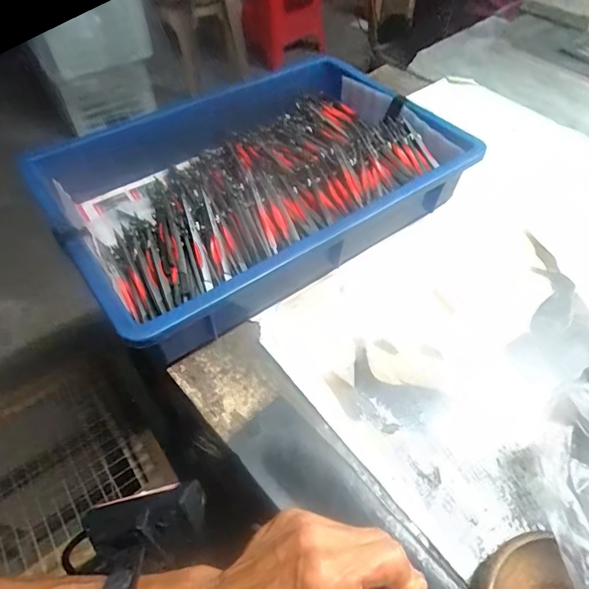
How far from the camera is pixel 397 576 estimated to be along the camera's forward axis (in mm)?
205

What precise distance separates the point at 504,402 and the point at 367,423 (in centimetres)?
12.5

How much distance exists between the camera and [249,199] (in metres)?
0.419

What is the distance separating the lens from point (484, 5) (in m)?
1.006

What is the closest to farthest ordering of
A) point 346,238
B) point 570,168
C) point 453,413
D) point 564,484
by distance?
point 564,484 → point 453,413 → point 346,238 → point 570,168

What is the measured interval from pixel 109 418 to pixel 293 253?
1.103ft

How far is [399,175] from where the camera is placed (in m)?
0.480

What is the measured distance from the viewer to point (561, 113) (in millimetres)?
656

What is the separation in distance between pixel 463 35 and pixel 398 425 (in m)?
0.794

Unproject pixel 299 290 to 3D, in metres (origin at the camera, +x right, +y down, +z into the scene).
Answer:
(0.005, -0.004, 0.447)

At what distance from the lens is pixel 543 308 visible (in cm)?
44.0

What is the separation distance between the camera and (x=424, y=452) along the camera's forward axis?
34.9 cm

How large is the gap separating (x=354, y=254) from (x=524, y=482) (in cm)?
26.0

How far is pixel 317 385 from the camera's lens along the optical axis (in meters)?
0.380

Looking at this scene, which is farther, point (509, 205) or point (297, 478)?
point (509, 205)

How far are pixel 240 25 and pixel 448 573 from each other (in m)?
1.838

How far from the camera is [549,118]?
650 millimetres

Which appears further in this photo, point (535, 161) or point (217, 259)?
point (535, 161)

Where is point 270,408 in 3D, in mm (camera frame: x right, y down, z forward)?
(-21, 96, 364)

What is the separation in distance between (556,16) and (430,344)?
2.665ft

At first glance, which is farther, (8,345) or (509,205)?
(8,345)

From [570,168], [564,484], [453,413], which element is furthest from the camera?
[570,168]

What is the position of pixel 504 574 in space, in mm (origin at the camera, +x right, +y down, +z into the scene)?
(135, 180, 279)
